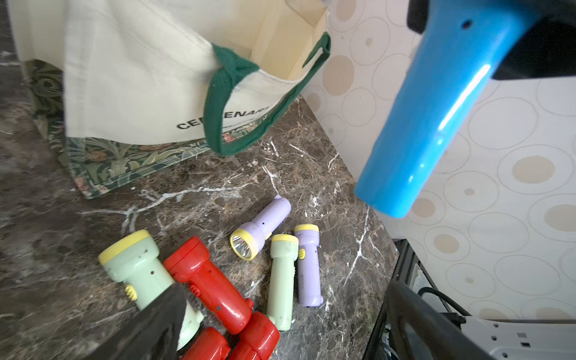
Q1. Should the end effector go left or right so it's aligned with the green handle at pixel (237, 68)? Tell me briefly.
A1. For the green handle at pixel (237, 68), it's left.

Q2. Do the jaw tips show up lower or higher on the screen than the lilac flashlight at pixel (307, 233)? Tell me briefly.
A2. The jaw tips are lower in the frame.

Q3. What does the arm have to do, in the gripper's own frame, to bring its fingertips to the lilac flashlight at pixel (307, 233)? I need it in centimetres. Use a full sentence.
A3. You'd move 3.8 cm to the right, 14.9 cm down and 21.3 cm forward.

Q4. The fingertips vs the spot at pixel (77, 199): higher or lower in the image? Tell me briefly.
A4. In the image, the fingertips appear lower than the spot at pixel (77, 199).

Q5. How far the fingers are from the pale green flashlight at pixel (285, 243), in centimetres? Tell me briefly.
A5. It measures 22.5 cm.

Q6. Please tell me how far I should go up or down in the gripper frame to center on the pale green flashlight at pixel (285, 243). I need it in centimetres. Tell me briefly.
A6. Go 13.7 cm down.

